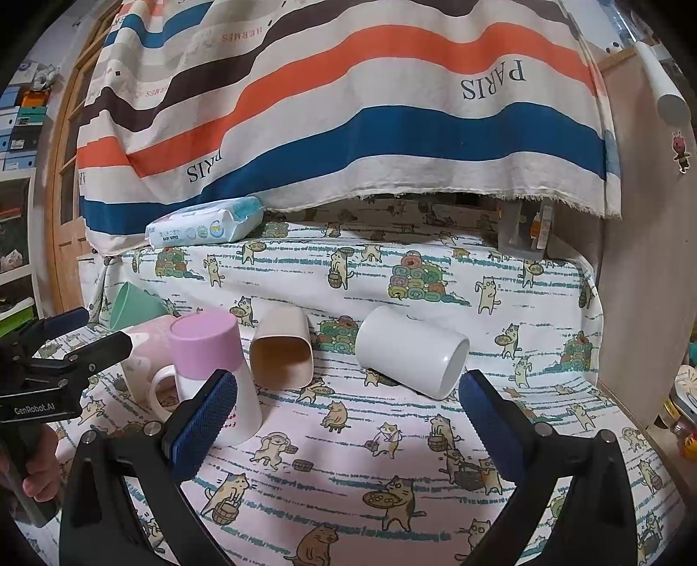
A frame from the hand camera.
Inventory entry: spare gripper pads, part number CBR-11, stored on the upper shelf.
Would you say the surface at (510, 201) or the surface at (239, 479) is farther from the camera? Format: JSON
=> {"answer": "surface at (510, 201)"}
Please report the distance between the lens and the beige square cup near (283, 353). Report lengths in centimetres. Format: JSON
=> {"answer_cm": 33.3}
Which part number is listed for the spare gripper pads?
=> CBR-11
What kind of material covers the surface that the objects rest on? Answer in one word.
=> Fabric
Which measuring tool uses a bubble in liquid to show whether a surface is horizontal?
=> A spirit level
Is the surface at (344, 102) more remote from the camera than the surface at (451, 370)? Format: JSON
=> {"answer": true}
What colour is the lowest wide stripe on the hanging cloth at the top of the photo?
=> The lowest wide stripe is blue.
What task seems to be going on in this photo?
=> Handling or stacking cups
Which one is more distant from the lens: the surface at (428, 270) or the white cup near (412, 351)? Format: JSON
=> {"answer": "surface at (428, 270)"}
